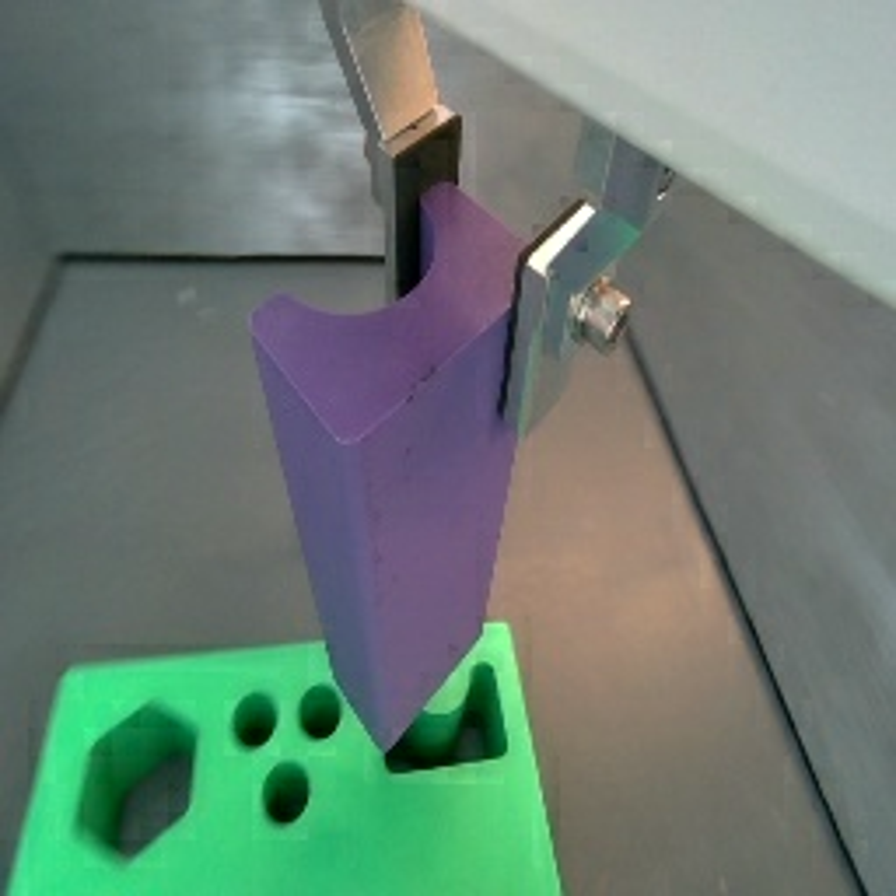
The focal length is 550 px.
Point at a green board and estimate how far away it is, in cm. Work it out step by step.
Pixel: (243, 771)
Endpoints: (43, 759), (533, 759)
Size in pixels = 533 - 43 = 490 px
Actual size ≈ 22.8 cm
Depth = focal length · actual size / size in pixels = 550 · 22.8 / 490 = 25.6 cm
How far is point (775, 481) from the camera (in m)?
0.40
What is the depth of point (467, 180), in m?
0.56
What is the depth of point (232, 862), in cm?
23.4
